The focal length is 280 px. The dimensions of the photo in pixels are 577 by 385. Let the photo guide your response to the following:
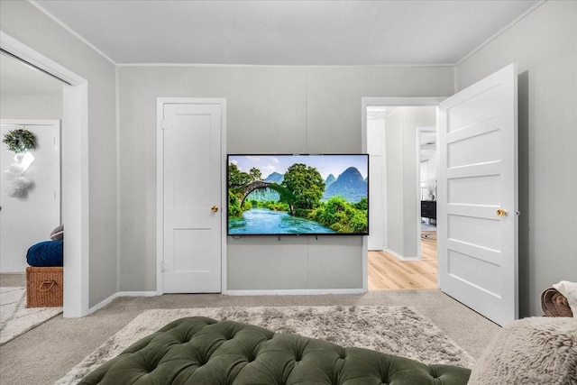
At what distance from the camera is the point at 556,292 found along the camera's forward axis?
113 centimetres

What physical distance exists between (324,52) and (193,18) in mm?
1324

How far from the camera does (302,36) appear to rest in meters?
2.62

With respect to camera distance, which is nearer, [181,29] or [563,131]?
[563,131]

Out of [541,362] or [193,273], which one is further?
[193,273]

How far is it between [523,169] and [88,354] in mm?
3718

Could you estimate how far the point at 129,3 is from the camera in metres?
2.16

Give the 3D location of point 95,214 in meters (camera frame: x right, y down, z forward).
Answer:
(-1.97, 0.22, 2.81)

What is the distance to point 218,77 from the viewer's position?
3193 millimetres

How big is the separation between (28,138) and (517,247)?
5.94 metres

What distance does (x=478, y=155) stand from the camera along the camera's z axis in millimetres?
2625

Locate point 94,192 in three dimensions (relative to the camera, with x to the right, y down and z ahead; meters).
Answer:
(-1.97, 0.00, 2.80)

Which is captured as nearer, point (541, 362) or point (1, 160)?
point (541, 362)

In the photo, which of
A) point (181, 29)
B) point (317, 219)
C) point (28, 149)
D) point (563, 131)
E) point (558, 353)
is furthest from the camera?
point (28, 149)

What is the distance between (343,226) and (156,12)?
2.69 metres

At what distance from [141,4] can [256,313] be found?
2791 mm

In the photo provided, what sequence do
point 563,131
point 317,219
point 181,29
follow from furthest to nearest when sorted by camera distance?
point 317,219 > point 181,29 > point 563,131

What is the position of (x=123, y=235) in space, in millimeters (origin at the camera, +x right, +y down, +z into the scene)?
(-1882, 495, 3150)

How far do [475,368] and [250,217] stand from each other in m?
2.64

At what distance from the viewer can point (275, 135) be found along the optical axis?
3193 mm

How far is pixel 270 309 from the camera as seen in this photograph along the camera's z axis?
2.68 metres

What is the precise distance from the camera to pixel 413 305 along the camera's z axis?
283 centimetres

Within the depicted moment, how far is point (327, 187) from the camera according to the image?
311 cm
